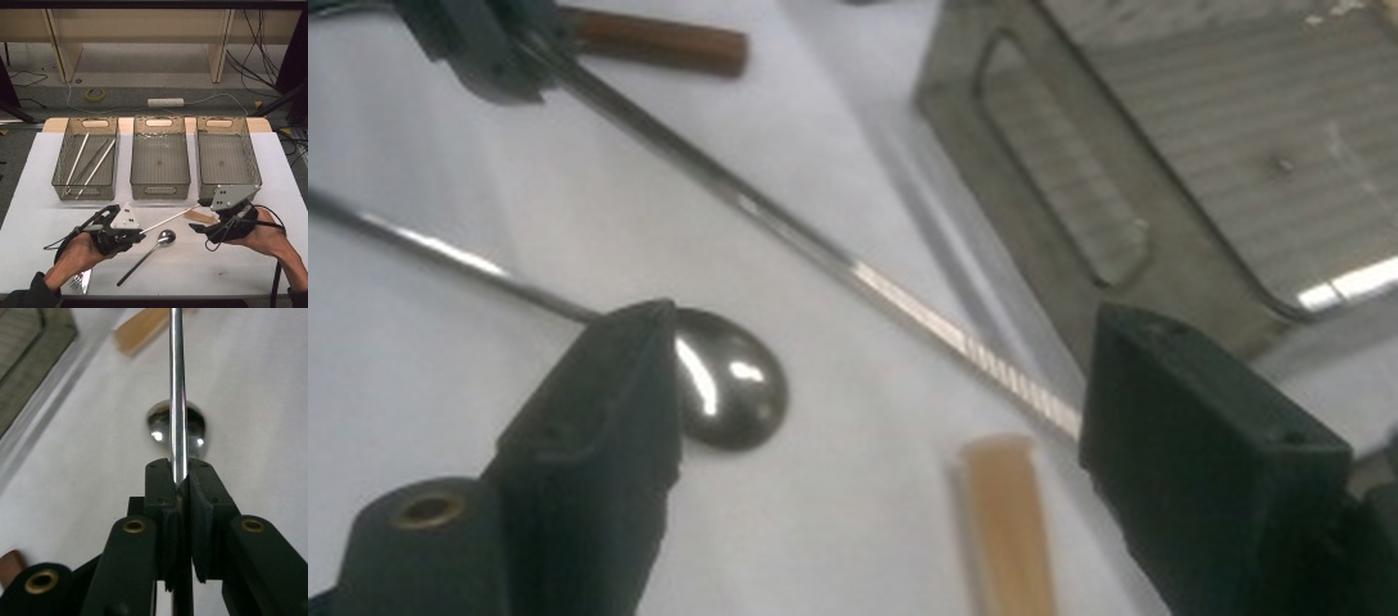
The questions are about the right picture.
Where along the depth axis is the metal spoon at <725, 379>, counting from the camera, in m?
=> About 0.221 m
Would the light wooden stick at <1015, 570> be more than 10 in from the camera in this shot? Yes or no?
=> No
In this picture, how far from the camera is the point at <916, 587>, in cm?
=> About 20.8 cm
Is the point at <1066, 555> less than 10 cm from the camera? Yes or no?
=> No
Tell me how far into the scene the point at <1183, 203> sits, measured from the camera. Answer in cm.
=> About 19.1 cm
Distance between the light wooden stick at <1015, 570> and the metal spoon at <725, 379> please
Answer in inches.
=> About 3.6 in
